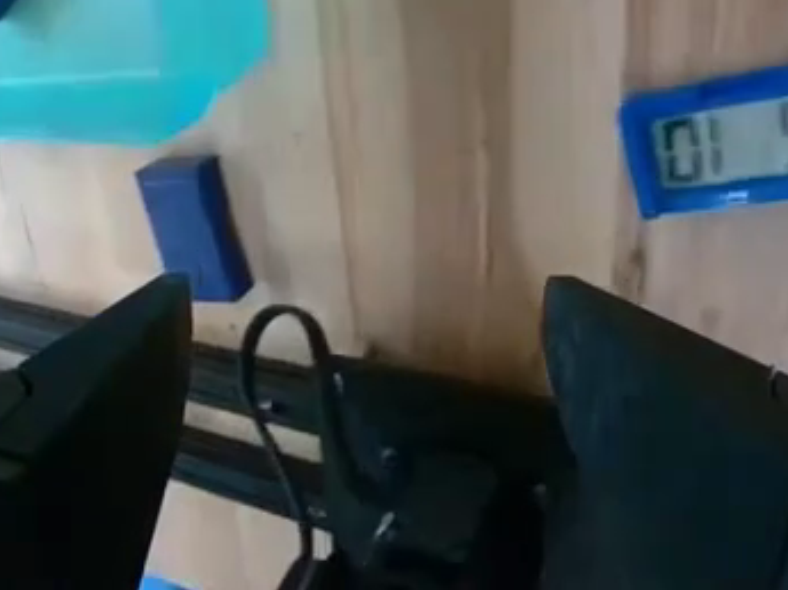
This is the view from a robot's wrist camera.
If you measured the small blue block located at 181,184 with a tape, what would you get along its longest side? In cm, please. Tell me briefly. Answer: Somewhere around 6.4 centimetres.
